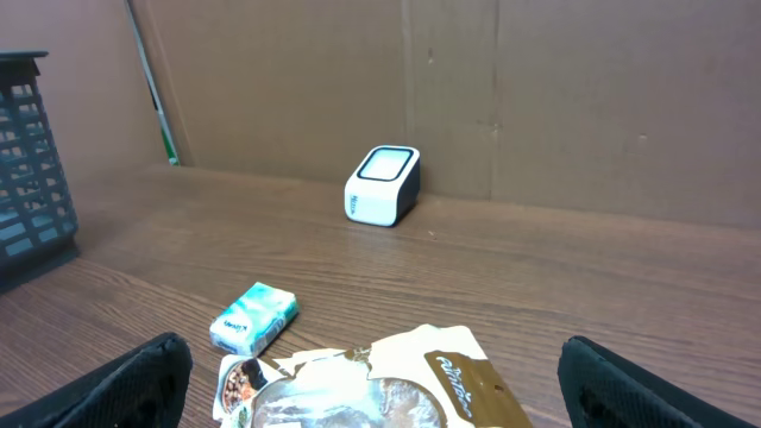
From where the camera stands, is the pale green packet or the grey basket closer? the pale green packet
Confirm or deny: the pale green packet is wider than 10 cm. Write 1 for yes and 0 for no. 0
